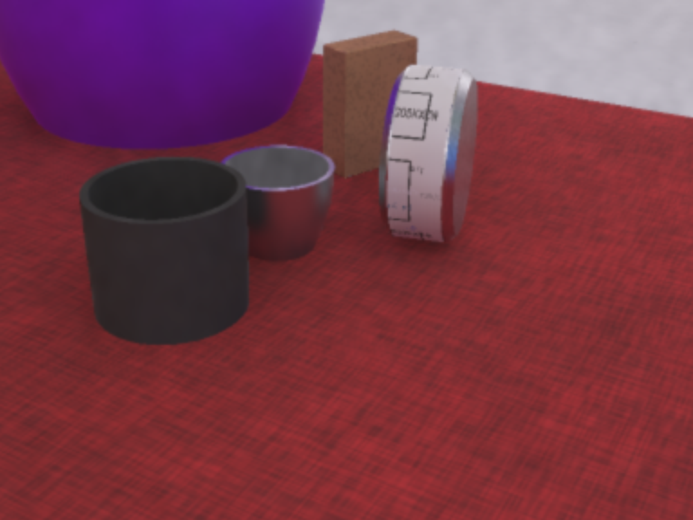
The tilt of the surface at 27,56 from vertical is 13°.
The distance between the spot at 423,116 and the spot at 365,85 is 4.3 inches.
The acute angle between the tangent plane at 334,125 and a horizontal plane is 90°.
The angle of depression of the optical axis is 28°.
